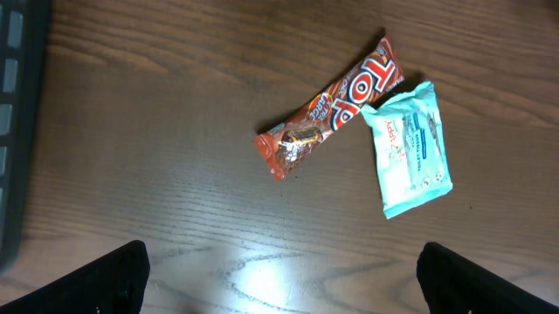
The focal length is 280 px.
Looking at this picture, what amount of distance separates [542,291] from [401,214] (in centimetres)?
23.0

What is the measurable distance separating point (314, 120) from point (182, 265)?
216 mm

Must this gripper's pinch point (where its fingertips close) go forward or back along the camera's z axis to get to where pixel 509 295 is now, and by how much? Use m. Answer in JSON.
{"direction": "back", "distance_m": 0.035}

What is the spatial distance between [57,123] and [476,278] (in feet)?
1.153

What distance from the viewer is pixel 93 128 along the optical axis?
0.935ft

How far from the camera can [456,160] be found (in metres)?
0.329

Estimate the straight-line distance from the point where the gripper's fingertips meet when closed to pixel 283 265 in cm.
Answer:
24.9

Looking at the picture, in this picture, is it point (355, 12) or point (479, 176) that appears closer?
point (355, 12)

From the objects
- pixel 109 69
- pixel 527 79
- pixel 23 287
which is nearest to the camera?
pixel 109 69

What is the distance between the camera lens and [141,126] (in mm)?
290

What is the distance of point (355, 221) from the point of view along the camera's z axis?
0.328m

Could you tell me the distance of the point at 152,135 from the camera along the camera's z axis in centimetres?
29.2

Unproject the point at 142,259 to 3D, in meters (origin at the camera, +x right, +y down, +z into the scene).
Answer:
(-0.046, 0.034, 0.094)

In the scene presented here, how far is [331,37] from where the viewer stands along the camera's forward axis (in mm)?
295

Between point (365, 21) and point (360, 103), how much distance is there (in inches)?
3.59

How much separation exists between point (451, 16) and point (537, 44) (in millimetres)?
110

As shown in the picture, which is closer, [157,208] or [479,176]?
[157,208]

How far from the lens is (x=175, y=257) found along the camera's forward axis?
1.026 feet

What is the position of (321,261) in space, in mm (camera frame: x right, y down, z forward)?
(47, 121, 331)

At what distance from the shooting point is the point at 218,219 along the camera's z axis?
0.311 m

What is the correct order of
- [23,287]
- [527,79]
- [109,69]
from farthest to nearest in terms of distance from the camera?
[527,79]
[23,287]
[109,69]

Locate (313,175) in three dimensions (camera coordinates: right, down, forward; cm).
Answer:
(3.4, 2.0, 31.5)

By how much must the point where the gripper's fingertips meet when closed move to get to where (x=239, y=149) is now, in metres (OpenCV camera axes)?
(-0.044, -0.042, 0.207)

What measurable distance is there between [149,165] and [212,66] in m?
0.122

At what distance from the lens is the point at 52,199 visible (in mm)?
291

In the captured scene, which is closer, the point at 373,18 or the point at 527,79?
the point at 373,18

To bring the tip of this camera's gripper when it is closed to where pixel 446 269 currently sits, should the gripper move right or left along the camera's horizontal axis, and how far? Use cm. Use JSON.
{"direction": "right", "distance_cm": 4.7}
